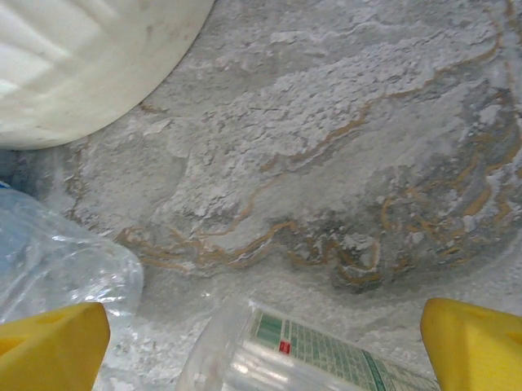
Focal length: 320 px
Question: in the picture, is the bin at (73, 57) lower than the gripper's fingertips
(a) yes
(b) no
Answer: b

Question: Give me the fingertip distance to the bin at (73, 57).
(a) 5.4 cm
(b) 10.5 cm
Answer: b

